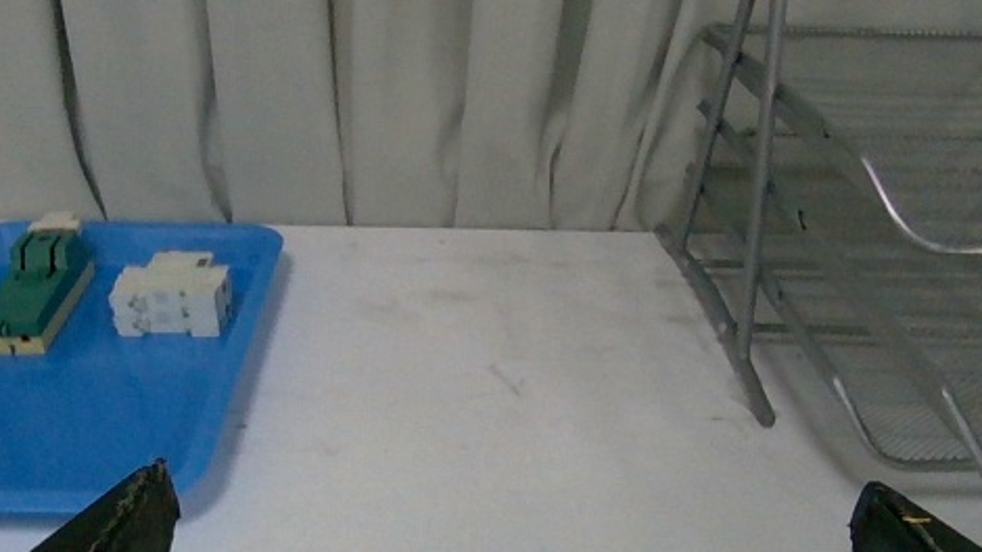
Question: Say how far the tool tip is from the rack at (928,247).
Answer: Estimated at 380 mm.

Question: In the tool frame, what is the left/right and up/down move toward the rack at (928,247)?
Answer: Shift 233 mm right and 108 mm down.

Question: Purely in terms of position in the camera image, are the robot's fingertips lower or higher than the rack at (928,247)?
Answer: The robot's fingertips are lower in the camera image.

